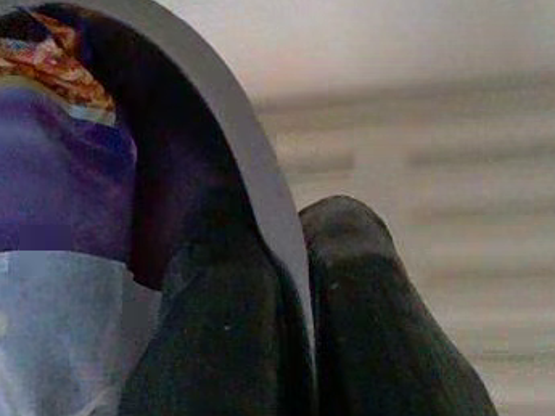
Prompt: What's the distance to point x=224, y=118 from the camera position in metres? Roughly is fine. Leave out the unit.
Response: 0.09

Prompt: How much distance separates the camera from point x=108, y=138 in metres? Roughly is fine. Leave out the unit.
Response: 0.11

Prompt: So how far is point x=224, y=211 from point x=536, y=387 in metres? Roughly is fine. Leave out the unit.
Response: 0.23

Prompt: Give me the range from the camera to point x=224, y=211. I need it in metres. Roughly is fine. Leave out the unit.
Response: 0.09

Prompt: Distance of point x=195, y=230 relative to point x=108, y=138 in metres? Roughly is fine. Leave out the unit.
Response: 0.04

